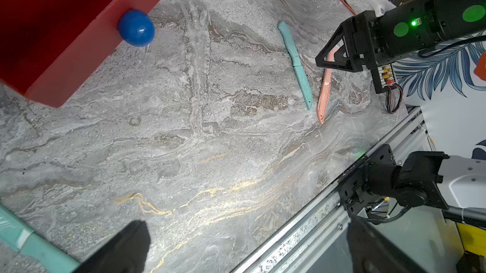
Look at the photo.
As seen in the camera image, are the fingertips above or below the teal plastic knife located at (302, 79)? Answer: below
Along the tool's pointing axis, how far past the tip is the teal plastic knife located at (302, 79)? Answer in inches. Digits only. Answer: 13.5
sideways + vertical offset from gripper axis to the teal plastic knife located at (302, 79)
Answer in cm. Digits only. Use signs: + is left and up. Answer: -10.4, -5.1
